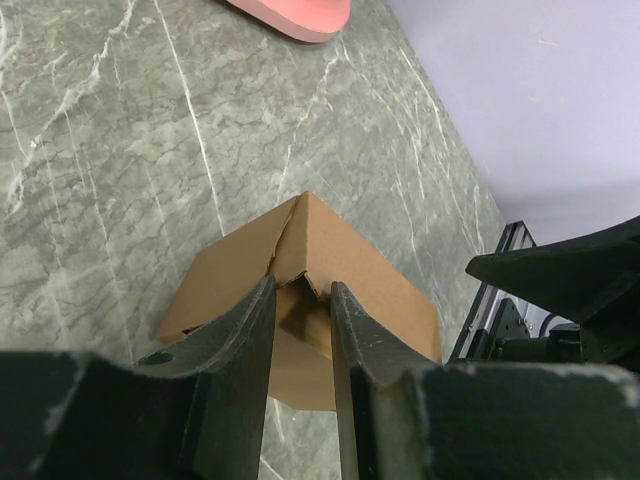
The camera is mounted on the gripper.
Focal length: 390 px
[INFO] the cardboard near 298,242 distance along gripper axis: 2 cm
